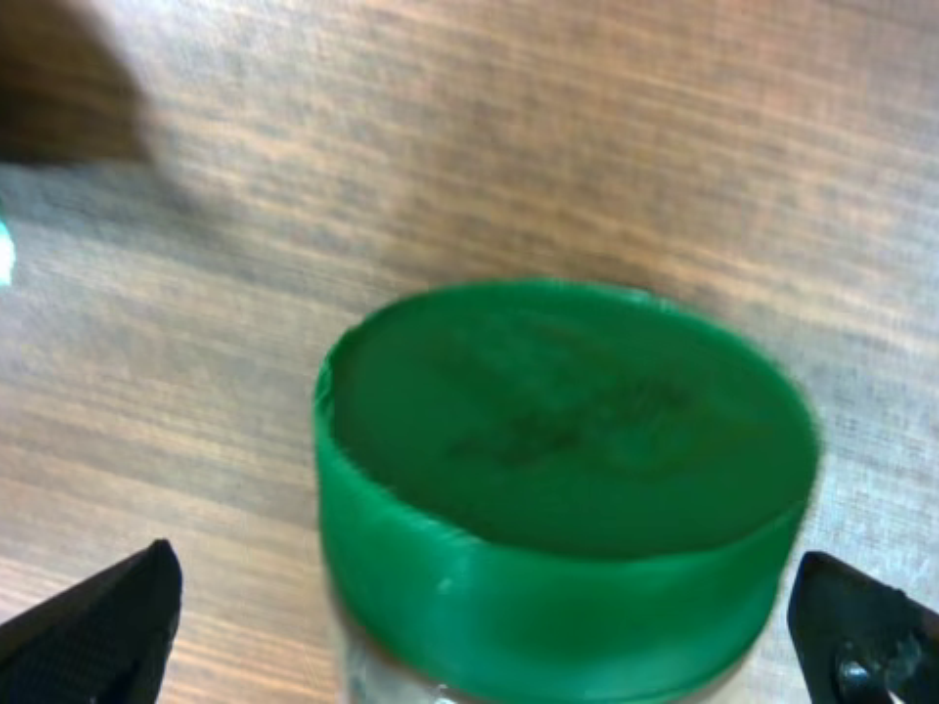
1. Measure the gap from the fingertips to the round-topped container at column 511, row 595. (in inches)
Approximately 0.4 inches.
